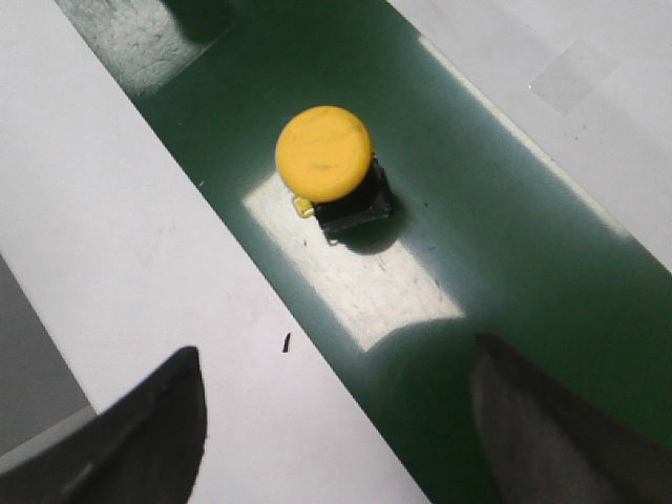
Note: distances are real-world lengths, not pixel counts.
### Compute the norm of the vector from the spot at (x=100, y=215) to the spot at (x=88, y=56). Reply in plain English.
Taking depth into account, the spot at (x=100, y=215) and the spot at (x=88, y=56) are 13.1 cm apart.

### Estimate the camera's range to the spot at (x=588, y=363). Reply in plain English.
In this image, the depth of the spot at (x=588, y=363) is roughly 22.9 cm.

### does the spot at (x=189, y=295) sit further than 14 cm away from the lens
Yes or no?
Yes.

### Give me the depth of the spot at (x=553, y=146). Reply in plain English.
The spot at (x=553, y=146) has a depth from the camera of 31.9 cm.

